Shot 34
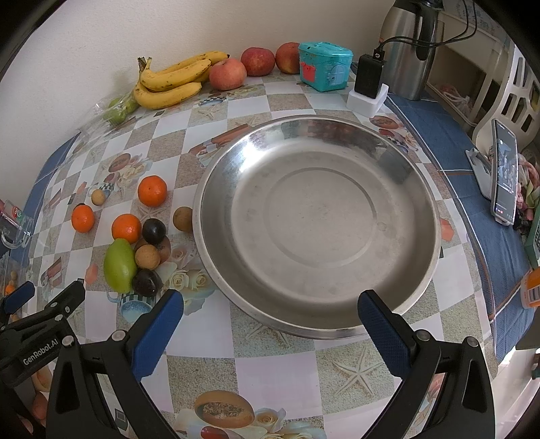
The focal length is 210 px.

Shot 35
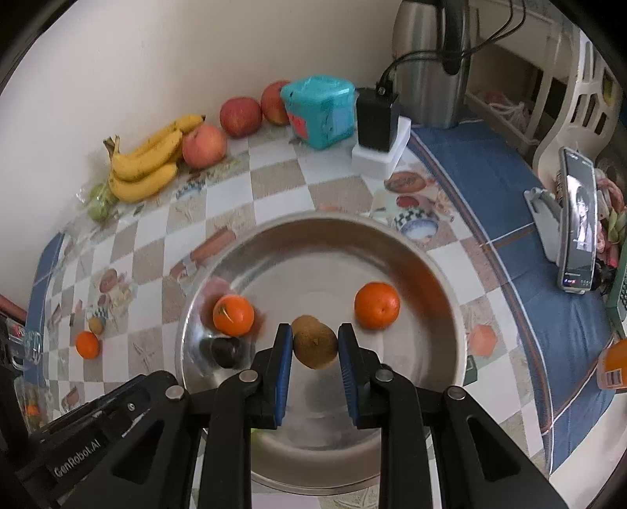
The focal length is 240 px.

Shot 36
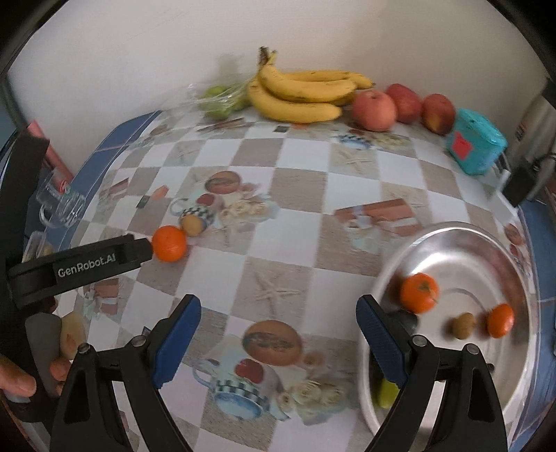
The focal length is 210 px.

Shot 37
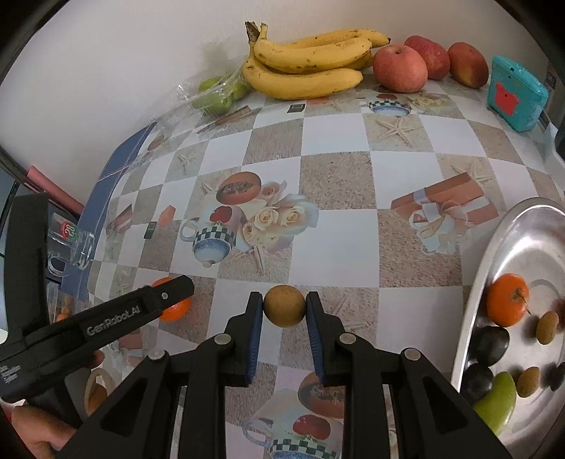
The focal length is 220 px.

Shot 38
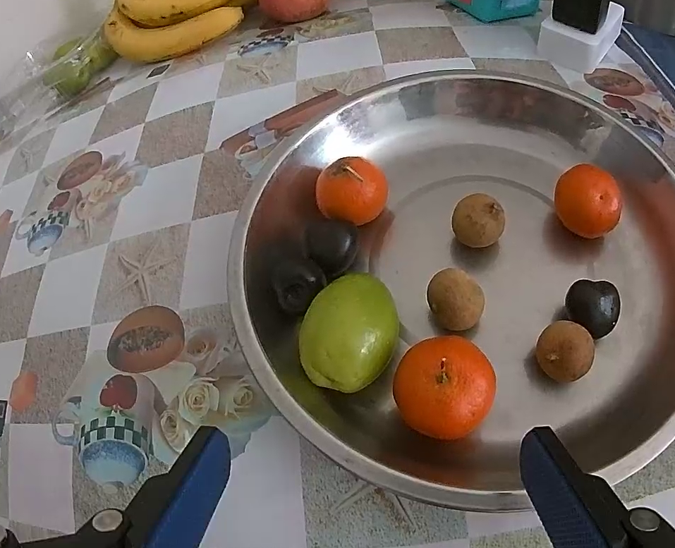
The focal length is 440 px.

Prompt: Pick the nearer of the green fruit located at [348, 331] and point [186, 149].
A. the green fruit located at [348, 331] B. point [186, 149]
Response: A. the green fruit located at [348, 331]

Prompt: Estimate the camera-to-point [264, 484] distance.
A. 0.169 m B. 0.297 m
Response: A. 0.169 m

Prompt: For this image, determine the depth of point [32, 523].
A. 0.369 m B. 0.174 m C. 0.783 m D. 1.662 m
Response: B. 0.174 m

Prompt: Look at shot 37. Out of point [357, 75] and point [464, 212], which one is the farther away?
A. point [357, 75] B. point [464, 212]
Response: A. point [357, 75]

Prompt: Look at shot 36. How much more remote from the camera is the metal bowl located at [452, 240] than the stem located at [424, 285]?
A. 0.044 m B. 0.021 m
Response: B. 0.021 m

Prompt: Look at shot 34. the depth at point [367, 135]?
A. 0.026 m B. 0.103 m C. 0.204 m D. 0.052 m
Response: C. 0.204 m

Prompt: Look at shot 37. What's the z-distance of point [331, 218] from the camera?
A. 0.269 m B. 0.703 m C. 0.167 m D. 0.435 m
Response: C. 0.167 m

